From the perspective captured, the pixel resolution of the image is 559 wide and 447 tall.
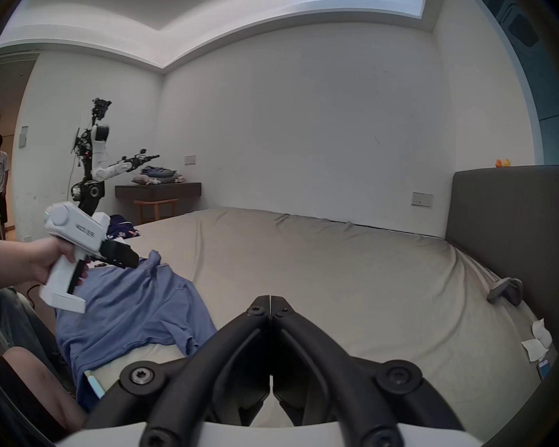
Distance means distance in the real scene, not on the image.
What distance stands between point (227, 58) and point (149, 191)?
5.145 ft

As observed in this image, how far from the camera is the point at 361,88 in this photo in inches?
42.75

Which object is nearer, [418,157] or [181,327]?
[181,327]

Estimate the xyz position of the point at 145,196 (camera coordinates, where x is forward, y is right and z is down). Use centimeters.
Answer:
(132.4, -114.6, -22.6)

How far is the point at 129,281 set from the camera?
0.398m

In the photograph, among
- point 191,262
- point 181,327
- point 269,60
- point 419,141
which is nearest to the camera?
point 181,327

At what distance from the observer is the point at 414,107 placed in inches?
38.27

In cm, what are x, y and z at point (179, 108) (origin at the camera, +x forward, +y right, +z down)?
(172.6, -117.9, -136.0)

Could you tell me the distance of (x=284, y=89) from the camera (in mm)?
1294

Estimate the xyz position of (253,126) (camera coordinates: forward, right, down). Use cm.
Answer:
(146.5, -22.3, -83.8)

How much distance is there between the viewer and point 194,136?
67.26 inches

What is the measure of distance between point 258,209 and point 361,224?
86.1 centimetres

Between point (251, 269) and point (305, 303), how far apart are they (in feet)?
0.769

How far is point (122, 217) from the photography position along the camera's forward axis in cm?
80.4

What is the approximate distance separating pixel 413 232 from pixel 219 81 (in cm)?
223.1

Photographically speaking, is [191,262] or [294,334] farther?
[191,262]

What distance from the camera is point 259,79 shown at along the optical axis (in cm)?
134.2

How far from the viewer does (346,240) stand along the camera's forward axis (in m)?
0.950

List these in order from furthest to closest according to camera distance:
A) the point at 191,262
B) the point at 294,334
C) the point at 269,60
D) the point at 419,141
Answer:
the point at 269,60 → the point at 419,141 → the point at 191,262 → the point at 294,334

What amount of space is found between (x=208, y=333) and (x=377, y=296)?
44.3cm

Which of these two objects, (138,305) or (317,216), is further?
(317,216)

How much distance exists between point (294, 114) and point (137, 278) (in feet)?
4.814

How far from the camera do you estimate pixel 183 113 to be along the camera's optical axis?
1712mm
